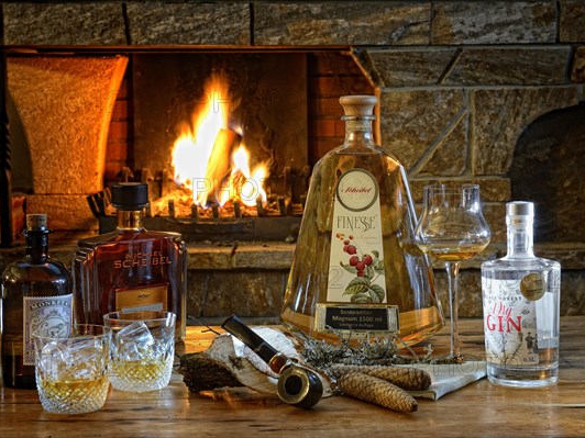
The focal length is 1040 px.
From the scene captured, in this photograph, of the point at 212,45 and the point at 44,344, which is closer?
the point at 44,344

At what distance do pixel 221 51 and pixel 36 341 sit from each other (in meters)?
1.92

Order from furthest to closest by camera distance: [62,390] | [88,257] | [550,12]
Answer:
[550,12] → [88,257] → [62,390]

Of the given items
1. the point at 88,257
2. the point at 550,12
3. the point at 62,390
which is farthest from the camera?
the point at 550,12

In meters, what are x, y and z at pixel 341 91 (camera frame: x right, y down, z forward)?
(0.15, -0.39, 3.20)

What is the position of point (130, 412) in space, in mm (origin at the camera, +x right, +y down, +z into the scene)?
(-178, 213, 1145)

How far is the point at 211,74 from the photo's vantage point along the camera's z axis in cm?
315

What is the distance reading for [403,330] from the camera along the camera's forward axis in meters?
1.42

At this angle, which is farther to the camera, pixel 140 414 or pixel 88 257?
pixel 88 257

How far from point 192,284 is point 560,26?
1.24 meters

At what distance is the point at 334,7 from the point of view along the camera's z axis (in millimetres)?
2829

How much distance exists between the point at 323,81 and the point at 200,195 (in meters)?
0.52

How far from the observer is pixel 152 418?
112 cm

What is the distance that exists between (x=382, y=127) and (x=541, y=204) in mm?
549

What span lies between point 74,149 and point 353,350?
1988 mm

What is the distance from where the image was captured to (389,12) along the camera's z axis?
2.83 metres

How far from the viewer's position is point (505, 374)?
1217mm

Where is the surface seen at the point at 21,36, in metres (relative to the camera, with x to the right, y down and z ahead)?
(-0.74, -0.50, 2.86)

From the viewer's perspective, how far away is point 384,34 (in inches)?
112

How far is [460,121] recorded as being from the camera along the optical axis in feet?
9.45

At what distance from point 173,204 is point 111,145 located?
1.11ft

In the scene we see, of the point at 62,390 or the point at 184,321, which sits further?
the point at 184,321

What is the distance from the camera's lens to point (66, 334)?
123 cm
